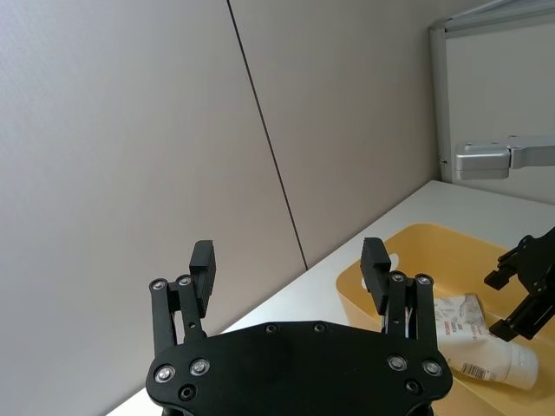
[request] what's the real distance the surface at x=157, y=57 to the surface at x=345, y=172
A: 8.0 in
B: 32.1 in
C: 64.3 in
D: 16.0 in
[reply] D
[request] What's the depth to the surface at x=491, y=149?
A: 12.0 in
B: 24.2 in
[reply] A
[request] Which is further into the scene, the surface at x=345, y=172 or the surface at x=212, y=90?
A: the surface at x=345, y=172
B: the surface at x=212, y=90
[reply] A
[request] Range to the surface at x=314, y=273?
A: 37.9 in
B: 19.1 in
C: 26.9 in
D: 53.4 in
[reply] C
